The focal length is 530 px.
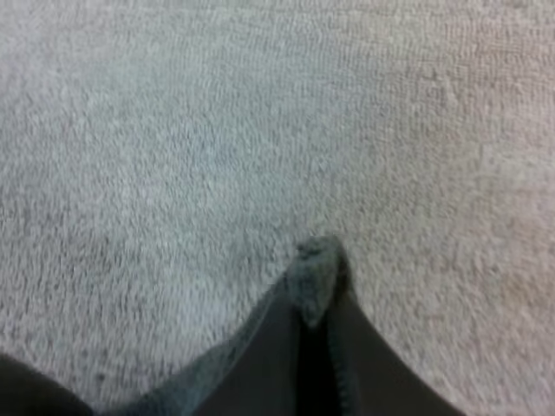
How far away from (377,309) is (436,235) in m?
0.04

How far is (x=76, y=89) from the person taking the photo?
9.89 inches

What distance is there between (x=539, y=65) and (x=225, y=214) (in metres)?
0.15

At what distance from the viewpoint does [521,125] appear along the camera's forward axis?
0.22 metres

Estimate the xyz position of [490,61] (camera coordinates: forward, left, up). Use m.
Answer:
(0.230, -0.089, 0.067)

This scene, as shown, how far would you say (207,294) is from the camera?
0.756ft

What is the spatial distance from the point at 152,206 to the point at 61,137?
0.06m

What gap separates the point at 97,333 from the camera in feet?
0.77

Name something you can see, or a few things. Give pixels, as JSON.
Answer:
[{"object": "towel", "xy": [316, 273]}]

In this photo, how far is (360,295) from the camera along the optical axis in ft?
0.73

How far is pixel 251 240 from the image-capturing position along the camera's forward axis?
0.23 m

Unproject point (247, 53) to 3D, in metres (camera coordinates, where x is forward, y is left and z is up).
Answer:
(0.243, 0.017, 0.075)

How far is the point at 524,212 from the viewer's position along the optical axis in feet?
0.72

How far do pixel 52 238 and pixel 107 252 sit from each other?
2.7 centimetres

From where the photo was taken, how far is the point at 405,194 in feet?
0.74
